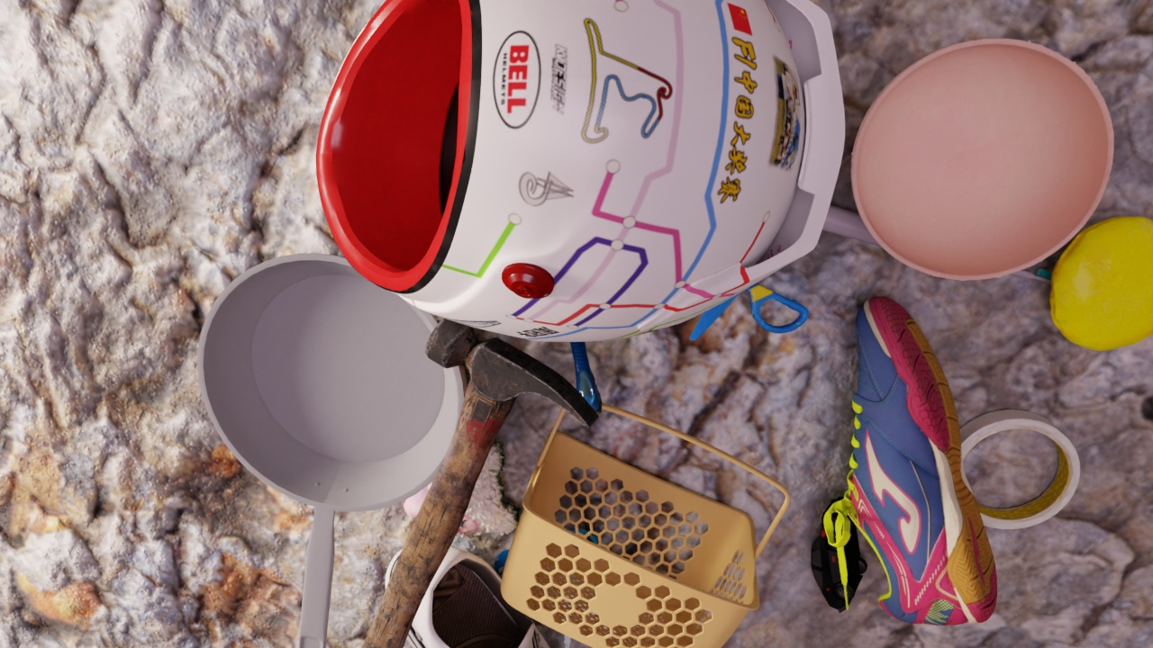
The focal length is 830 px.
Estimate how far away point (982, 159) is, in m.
0.51
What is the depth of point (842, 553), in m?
0.65
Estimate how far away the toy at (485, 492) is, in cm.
69.8
